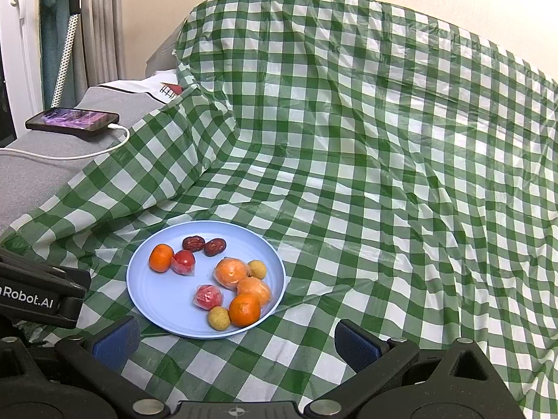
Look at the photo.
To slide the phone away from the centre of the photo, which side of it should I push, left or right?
right

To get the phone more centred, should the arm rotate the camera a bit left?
yes

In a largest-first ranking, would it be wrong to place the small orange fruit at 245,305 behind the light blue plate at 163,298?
no

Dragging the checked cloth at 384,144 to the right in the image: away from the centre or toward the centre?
away from the centre

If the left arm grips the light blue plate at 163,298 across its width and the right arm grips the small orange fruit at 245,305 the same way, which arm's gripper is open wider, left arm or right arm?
left arm

